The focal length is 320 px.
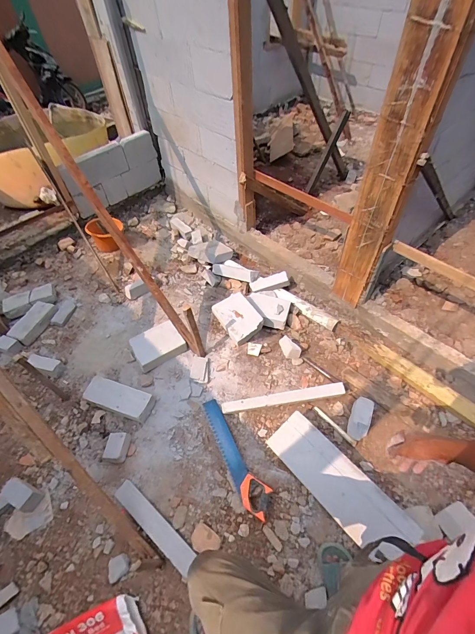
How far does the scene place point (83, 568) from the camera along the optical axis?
1189 millimetres

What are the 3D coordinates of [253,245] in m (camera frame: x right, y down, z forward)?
(0.118, -0.519, 2.309)

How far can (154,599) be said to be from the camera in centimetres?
112.4

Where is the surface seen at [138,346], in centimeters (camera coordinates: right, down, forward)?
(-52.4, 15.8, 169.5)

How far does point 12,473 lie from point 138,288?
110.3 cm

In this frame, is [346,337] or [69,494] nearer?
[69,494]

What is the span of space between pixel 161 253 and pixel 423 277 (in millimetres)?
1786

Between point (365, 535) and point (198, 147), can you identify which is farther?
point (198, 147)

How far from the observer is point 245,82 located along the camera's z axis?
63.35 inches

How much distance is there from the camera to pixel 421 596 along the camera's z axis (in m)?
0.300

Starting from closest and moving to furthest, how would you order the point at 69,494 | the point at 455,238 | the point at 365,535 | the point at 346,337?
the point at 365,535
the point at 69,494
the point at 346,337
the point at 455,238

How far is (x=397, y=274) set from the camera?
6.546ft

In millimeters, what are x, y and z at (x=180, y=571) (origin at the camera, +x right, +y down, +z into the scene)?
(-203, 899, 1127)

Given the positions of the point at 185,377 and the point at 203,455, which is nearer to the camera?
the point at 203,455

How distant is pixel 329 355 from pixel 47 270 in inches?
77.06

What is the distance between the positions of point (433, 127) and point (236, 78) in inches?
38.88

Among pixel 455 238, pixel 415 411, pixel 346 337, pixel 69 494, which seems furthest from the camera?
pixel 455 238

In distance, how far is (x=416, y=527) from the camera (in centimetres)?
109.3

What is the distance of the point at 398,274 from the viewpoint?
78.56 inches

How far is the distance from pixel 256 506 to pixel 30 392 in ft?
4.090

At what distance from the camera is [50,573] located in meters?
1.183

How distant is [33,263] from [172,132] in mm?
1345

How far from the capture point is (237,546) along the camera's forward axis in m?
1.203
